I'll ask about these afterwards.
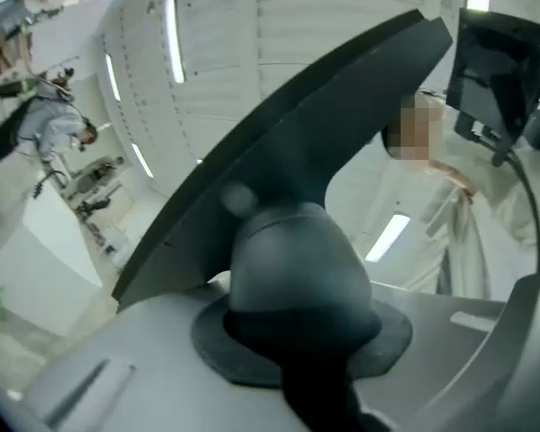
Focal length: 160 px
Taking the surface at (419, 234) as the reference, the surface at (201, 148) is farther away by 1.16 meters.
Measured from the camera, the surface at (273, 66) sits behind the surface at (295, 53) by 0.20 meters.
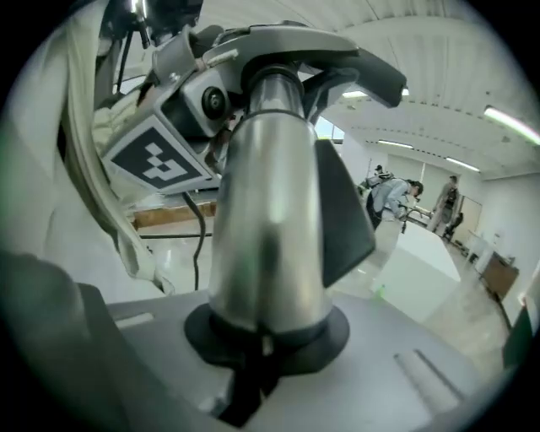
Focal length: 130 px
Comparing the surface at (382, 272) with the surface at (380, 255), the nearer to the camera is the surface at (382, 272).
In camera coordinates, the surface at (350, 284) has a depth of 1.10 meters.
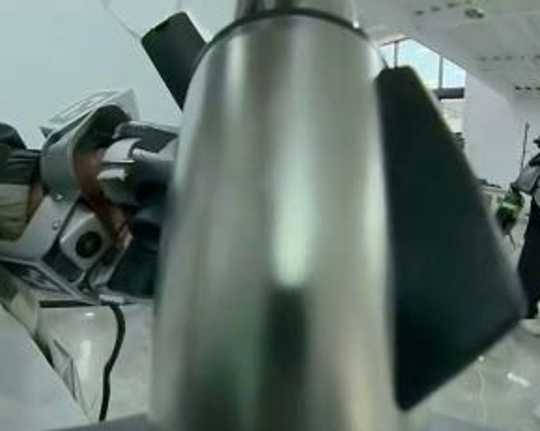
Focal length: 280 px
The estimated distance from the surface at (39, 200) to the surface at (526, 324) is 2.36 meters.
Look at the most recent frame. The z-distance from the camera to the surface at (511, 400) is 0.85 meters.
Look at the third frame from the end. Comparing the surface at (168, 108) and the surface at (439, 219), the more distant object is the surface at (168, 108).
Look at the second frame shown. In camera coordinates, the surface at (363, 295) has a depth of 0.96 meters.
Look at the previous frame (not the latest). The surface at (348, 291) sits 1.02 meters from the camera.
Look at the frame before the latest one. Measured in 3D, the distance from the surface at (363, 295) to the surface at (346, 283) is 0.22 meters.
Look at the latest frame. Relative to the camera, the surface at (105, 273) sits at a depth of 0.17 meters.
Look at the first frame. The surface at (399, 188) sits 1.57 meters from the camera.
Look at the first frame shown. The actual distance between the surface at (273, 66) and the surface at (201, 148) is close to 2.16 meters.
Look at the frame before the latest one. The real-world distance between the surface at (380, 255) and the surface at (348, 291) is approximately 1.08 meters.
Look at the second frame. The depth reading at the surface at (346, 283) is 1.11 meters.
